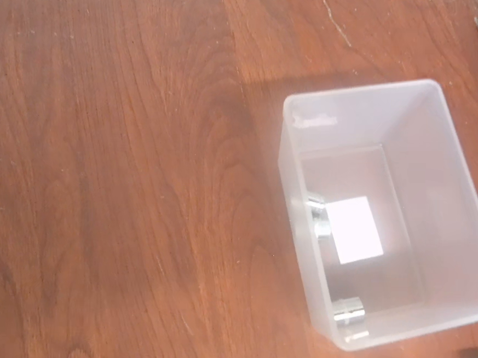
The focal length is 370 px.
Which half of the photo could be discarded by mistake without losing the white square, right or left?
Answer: left
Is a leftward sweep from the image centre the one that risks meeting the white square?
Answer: no
